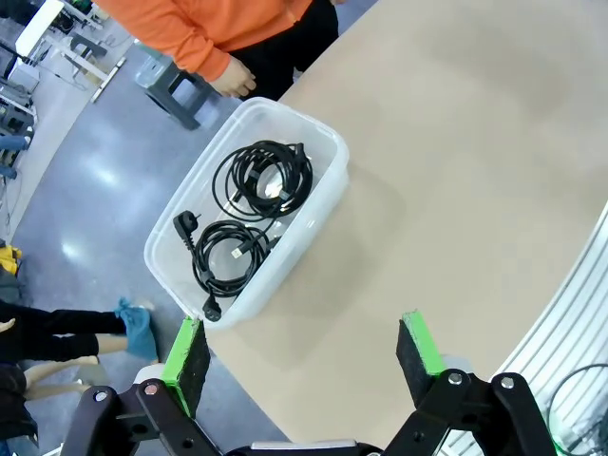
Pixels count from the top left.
Q1. Can you tell if the table seen at (456, 171) is more than 12in away from the camera? Answer yes or no.
A1. Yes

Q2. How far back from the lens is the spot at (299, 333)? Measure in inches. Digits only.
A2. 20.8

Q3. Between the spot at (118, 106) and the spot at (500, 31), what's closest to the camera?
A3. spot at (500, 31)

Q4. From the camera, how far is the spot at (51, 177)? Measure in inches. Digits only.
A4. 101.1

Q5. What's the as-the-crow-flies distance from the table seen at (456, 171) to the spot at (271, 321)? Measure in inches. Digits only.
A5. 15.0

Q6. How far from the camera would you say the spot at (271, 321) is? Measure in inches. Digits only.
A6. 21.6

